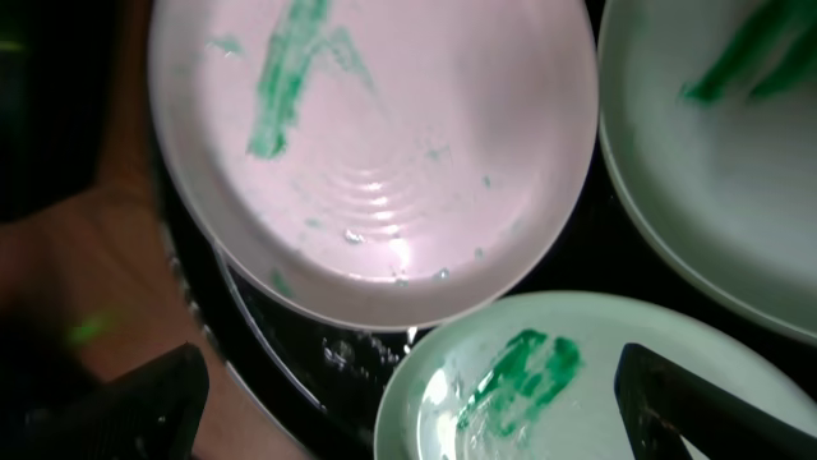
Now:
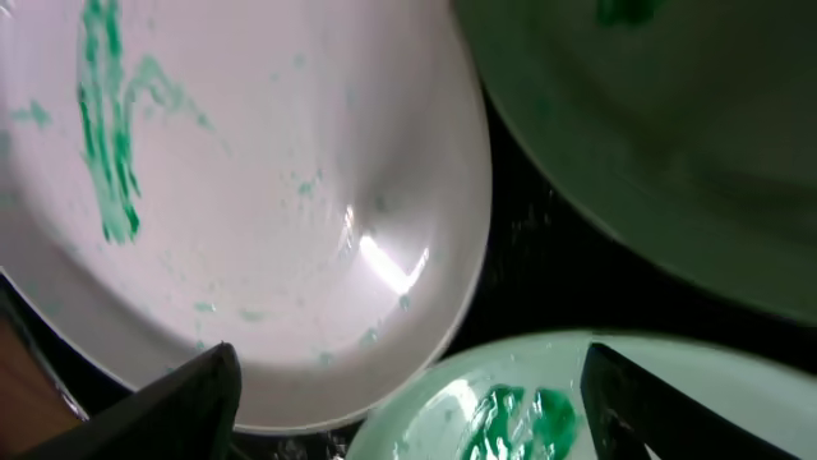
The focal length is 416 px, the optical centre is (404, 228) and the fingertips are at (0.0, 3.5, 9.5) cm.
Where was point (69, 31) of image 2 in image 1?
out of view
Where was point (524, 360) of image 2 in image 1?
[555, 313]
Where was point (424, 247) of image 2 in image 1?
[510, 218]
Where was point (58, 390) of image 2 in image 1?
[172, 263]
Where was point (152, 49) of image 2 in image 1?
[349, 23]
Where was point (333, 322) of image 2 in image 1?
[416, 257]
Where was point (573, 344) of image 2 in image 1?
[600, 303]
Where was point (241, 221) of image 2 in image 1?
[371, 166]
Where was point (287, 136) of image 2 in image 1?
[433, 113]
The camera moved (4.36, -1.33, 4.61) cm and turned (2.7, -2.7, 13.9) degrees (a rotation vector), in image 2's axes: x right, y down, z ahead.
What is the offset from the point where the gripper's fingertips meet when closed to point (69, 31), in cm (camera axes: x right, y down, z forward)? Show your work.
Match in image 1: out of view, so can't triangulate
Estimated depth ≈ 12.8 cm
Right of the camera ≈ -10.5 cm
Down from the camera ≈ -6.1 cm
From the fingertips = (right, down, depth) - fingertips = (-10.5, -6.1, 12.8) - (0.0, 3.5, 9.5) = (-10.5, -9.6, 3.3) cm
Would the fingertips close on that exact spot? no
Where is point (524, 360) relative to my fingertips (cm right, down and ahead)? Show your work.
Match in image 1: (555, 313)
Lens distortion: small
Without the rotation = (555, 313) rotated by (-2.7, 2.7, -13.9) degrees = (598, 293)
Disparity in x = 598 - 524 = 74 px
Pixels from centre = 598 - 404 = 194 px
Depth = (focal length × move right - pixels from centre × move ahead) / disparity = (416 × 4.36 - 194 × 4.61) / 74 = (1813.76 - 894.34) / 74 = 919.42 / 74 = 12.4 cm
Right of the camera = (x - centre x) × depth / focal length = (524 - 404) × 12.4 / 416 = 3.6 cm
Down from the camera = (y - centre y) × depth / focal length = (360 - 228) × 12.4 / 416 = 3.9 cm
From the fingertips = (right, down, depth) - fingertips = (3.6, 3.9, 12.4) - (0.0, 3.5, 9.5) = (3.6, 0.4, 2.9) cm
Would the fingertips close on that exact spot? no
